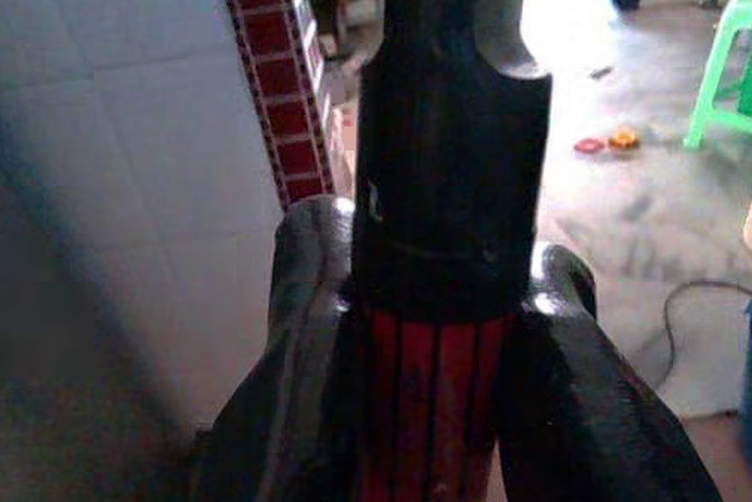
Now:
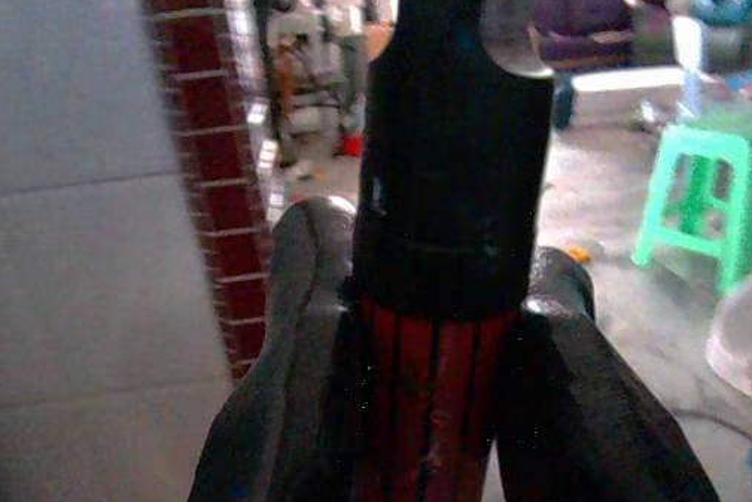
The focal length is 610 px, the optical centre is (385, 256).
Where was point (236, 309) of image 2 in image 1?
[288, 166]
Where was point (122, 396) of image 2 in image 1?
[201, 241]
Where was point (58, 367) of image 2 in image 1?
[150, 216]
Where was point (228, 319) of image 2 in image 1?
[282, 175]
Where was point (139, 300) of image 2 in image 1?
[209, 159]
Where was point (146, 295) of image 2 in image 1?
[215, 155]
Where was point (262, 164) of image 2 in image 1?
[307, 40]
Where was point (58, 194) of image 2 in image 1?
[141, 70]
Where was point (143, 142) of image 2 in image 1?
[205, 23]
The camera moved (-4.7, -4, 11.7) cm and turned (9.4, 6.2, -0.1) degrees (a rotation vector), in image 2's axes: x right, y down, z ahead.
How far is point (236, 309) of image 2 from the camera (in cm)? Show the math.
In image 1: (288, 166)
Lens distortion: small
Corrected for the turn = (288, 166) rotated by (-9.4, -6.2, 0.1) degrees = (220, 266)
Disparity in y = 266 - 309 = -43 px
Pixels from centre = 266 - 256 = 10 px
Depth = (focal length * move down - pixels from centre * move ahead) / disparity = (610 * (-4) - 10 * 11.7) / (-43) = (-2440 - 117) / (-43) = -2557 / (-43) = 59.5 cm
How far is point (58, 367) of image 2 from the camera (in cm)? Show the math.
In image 1: (150, 216)
Lens distortion: small
Corrected for the turn = (150, 216) rotated by (-9.4, -6.2, 0.1) degrees = (70, 316)
Disparity in y = 316 - 367 = -51 px
Pixels from centre = 316 - 256 = 60 px
Depth = (focal length * move down - pixels from centre * move ahead) / disparity = (610 * (-4) - 60 * 11.7) / (-51) = (-2440 - 702) / (-51) = -3142 / (-51) = 61.6 cm
